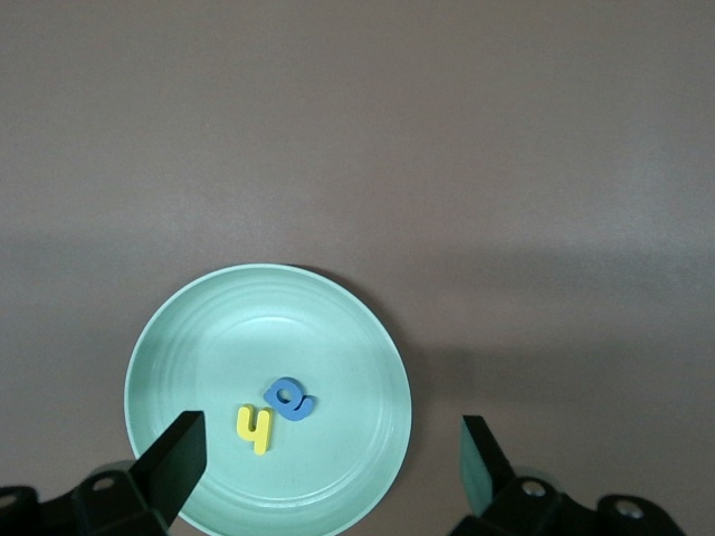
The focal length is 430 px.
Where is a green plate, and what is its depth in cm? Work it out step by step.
Pixel: (247, 326)
Opposite edges: (125, 400), (409, 400)
Apparent size = 409 − 125 = 284 px
Physical size ≈ 19.8 cm
Distance = focal length × physical size / apparent size = 430 × 19.8 / 284 = 30.0 cm
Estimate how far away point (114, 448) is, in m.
0.33
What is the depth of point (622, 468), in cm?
30.8
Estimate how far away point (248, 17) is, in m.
0.31
